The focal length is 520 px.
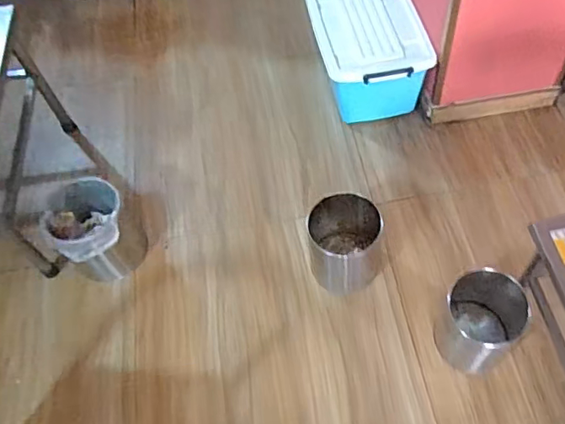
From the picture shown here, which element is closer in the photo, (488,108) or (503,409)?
(503,409)

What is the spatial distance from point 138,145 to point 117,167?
0.11m

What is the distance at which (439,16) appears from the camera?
1525mm

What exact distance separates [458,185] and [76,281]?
1.21 meters

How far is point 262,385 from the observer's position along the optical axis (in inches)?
55.58

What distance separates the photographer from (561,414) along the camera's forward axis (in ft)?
4.19

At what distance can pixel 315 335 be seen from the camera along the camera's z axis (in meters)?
1.46

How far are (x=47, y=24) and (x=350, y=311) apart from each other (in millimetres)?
1580

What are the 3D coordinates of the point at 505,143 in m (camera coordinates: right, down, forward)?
(0.780, -0.239, 1.718)

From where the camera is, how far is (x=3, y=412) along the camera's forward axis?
4.724 ft

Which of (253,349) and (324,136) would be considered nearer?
(253,349)

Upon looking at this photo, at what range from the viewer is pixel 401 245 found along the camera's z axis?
157.7 centimetres

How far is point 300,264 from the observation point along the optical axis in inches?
62.32

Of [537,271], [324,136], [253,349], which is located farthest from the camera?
[324,136]

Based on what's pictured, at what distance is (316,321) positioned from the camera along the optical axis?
1.49 meters

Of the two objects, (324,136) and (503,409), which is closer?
(503,409)

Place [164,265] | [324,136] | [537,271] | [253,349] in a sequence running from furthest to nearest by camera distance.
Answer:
[324,136] > [164,265] > [253,349] > [537,271]

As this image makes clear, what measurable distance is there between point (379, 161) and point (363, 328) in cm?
59.4

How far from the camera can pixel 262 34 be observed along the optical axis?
6.846 ft

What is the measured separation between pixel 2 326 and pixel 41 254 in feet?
0.73

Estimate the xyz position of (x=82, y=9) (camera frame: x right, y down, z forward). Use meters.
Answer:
(-0.751, -0.776, 2.164)

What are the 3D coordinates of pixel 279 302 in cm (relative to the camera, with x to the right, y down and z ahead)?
(-0.3, 26.4, 153.2)

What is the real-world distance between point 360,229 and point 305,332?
0.33 m
